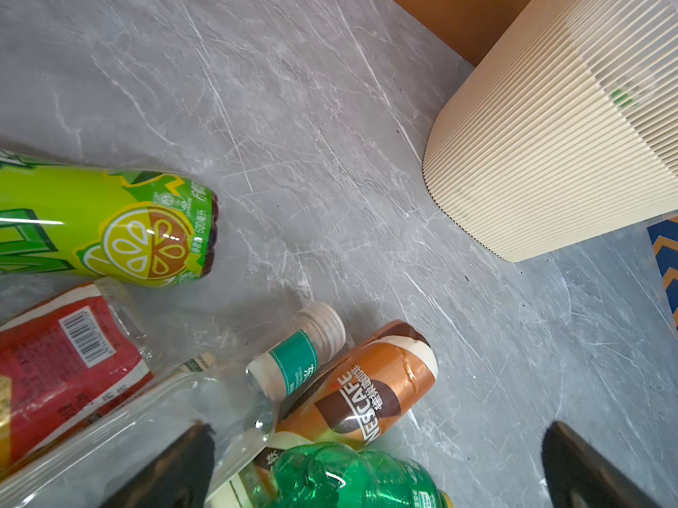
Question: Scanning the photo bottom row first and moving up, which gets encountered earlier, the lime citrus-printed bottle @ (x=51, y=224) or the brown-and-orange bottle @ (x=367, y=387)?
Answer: The brown-and-orange bottle.

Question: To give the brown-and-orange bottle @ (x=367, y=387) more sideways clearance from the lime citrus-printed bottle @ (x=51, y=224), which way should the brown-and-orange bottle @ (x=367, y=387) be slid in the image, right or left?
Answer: Right.

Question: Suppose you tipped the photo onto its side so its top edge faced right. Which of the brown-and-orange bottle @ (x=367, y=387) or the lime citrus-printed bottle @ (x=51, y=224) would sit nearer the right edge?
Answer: The lime citrus-printed bottle.

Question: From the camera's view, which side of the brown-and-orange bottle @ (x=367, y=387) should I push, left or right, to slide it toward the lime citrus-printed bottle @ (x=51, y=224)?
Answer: Right.

